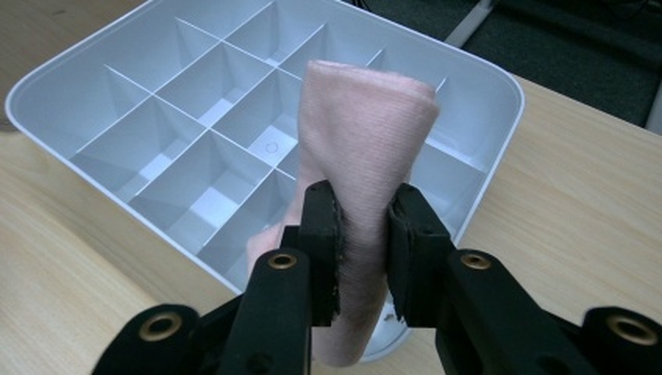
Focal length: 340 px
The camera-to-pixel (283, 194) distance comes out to 10.3 inches.
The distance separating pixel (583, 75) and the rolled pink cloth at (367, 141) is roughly 66.2 inches.
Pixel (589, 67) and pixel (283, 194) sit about 64.6 inches from each other.
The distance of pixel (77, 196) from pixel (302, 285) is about 11.9 inches.
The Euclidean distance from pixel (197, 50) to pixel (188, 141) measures 3.8 inches.
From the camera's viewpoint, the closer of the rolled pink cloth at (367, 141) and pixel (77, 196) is the rolled pink cloth at (367, 141).
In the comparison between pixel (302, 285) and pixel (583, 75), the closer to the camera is pixel (302, 285).
